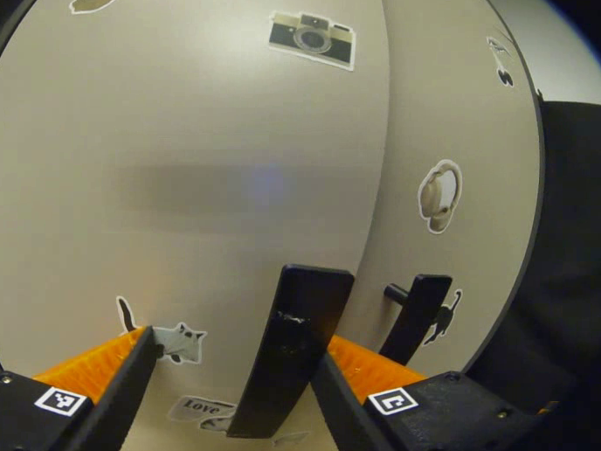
1. Hey, which is nearer the camera, pixel column 107, row 402 or pixel column 14, row 255?
pixel column 107, row 402
2. Find the depth of the shoe cabinet at column 191, row 186. Round it.
0.12 metres
3. 0.044 metres: is pixel column 3, row 294 farther than that from the camera? Answer yes or no.
yes
